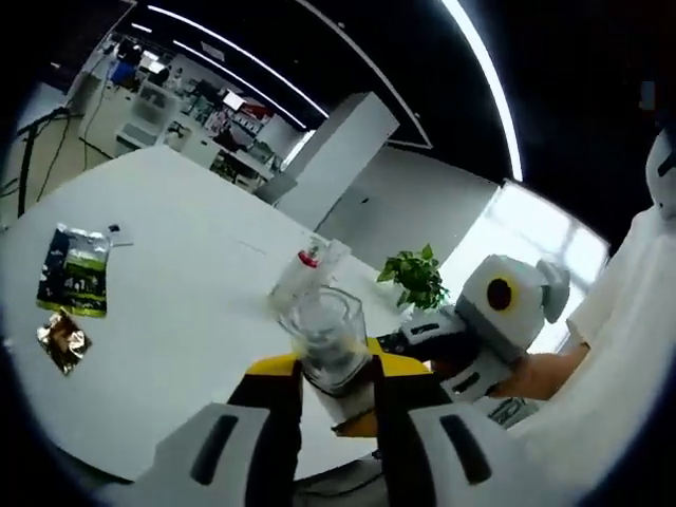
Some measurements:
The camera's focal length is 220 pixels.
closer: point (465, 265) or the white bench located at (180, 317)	the white bench located at (180, 317)
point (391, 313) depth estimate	3 ft
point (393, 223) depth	11 ft
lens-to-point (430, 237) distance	9 ft
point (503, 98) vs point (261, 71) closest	point (503, 98)
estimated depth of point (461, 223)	8 ft
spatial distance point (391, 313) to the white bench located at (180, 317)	3 ft
